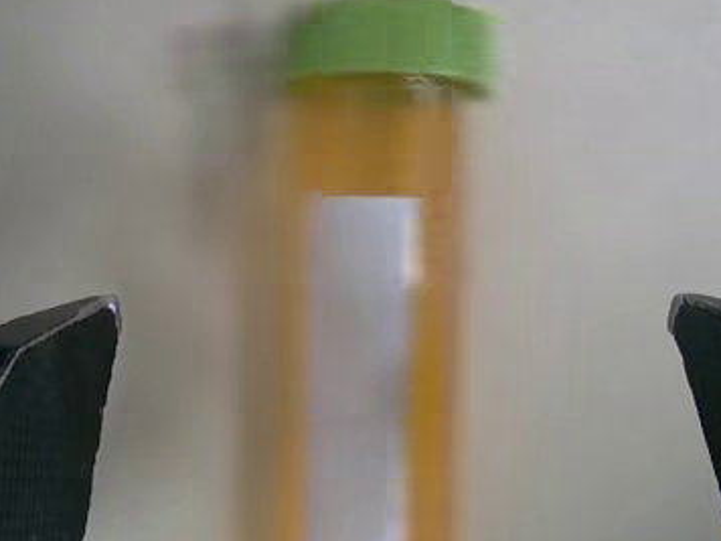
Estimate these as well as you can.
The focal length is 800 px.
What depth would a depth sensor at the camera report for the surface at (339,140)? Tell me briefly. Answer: Somewhere near 12.9 cm.
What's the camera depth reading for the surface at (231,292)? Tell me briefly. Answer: It's 14.4 cm away.
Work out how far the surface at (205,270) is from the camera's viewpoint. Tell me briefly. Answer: I'd say 14.4 cm.
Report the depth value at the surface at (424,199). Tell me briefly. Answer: Looks like 13.0 cm.
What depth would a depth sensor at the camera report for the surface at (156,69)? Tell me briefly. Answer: Its depth is about 14.3 cm.
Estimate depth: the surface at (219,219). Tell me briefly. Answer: It's about 14.4 cm away.
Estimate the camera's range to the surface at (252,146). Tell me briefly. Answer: 14.5 cm or so.
